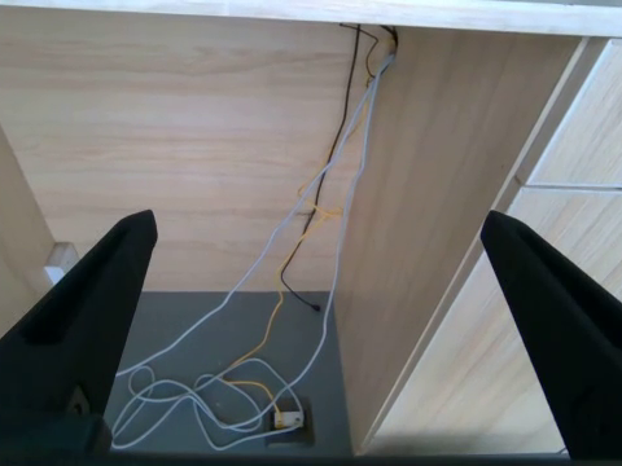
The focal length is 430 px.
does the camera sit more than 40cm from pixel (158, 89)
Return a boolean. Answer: True
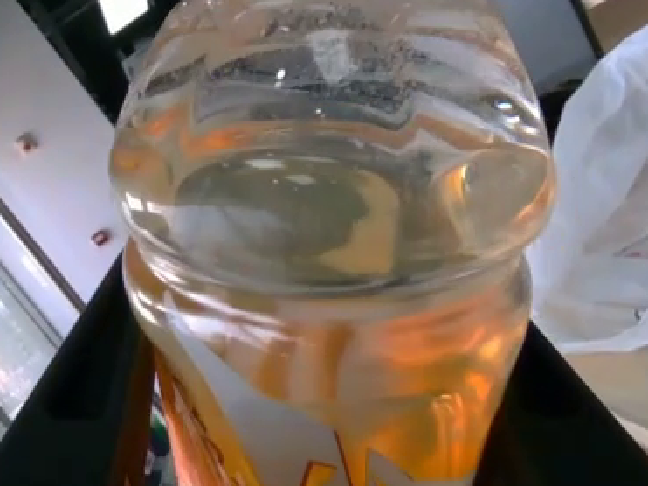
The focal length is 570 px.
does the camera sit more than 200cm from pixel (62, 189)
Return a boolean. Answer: True
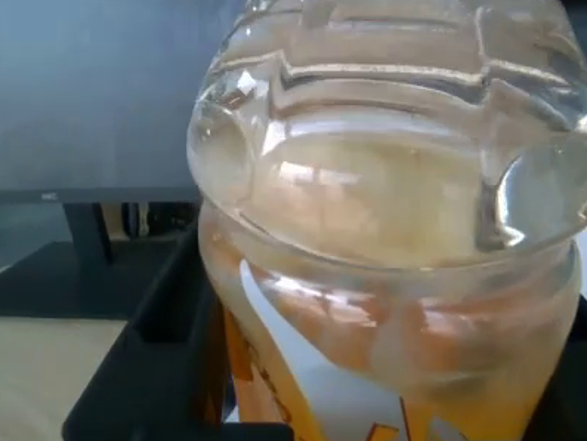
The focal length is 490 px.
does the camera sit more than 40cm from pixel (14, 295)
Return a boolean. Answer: True
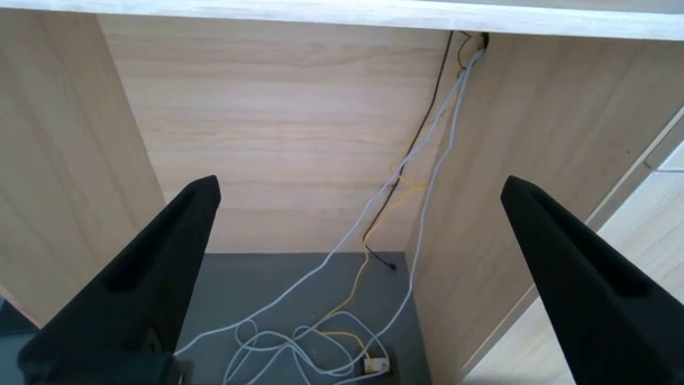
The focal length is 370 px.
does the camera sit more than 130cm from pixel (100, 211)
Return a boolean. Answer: False
